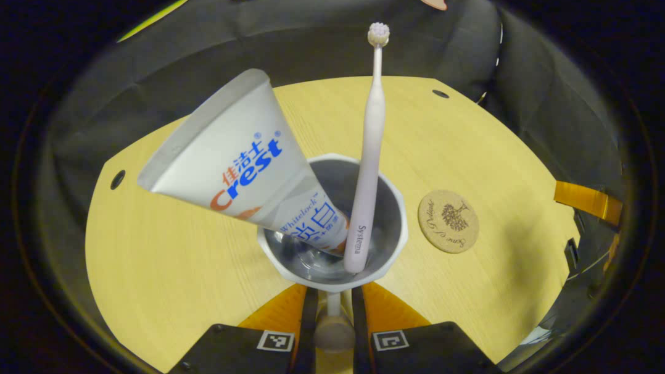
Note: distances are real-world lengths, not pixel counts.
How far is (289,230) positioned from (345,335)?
6.2cm

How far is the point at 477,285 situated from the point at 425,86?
0.683 metres

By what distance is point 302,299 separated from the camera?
96 mm

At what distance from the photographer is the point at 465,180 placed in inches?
10.41

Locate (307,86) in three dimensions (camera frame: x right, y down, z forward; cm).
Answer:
(-6.9, -31.7, 47.6)

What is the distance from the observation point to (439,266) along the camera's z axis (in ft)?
0.583

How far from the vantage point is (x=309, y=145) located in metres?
0.303

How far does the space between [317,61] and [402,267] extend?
1.958 ft

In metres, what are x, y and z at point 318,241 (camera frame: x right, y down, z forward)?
(-0.007, 0.031, 0.095)

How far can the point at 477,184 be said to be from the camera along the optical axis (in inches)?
10.22

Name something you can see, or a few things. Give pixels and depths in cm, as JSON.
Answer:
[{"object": "cup", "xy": [388, 226], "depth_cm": 11.4}, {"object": "counter", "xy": [173, 262], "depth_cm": 17.4}, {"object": "coaster", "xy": [448, 221], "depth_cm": 21.1}]

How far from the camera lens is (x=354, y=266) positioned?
9.8cm

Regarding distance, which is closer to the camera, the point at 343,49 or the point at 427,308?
the point at 427,308

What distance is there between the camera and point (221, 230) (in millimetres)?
209

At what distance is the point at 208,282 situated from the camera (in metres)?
0.162

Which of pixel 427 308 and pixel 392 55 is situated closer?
pixel 427 308

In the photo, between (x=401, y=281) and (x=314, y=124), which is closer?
(x=401, y=281)

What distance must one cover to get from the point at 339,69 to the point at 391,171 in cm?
46.3
